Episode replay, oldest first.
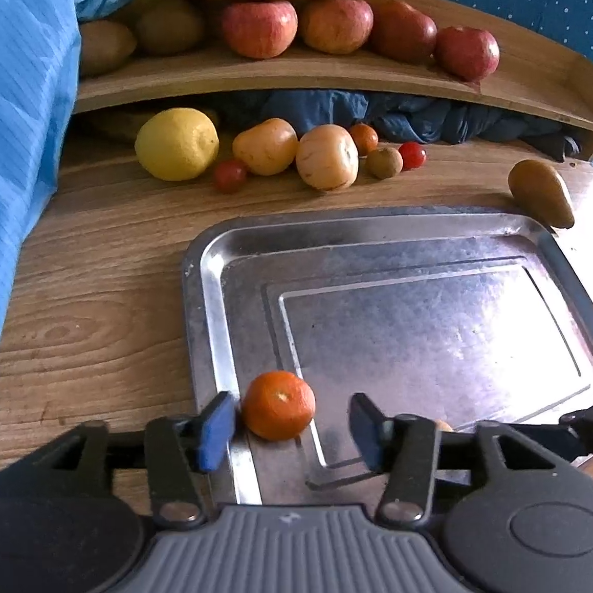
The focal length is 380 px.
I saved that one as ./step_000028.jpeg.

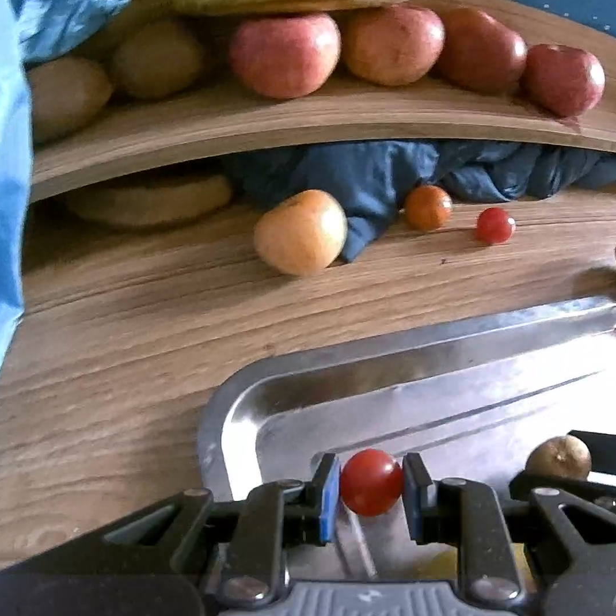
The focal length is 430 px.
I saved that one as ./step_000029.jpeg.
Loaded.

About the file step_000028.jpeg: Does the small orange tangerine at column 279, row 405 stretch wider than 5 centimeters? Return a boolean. false
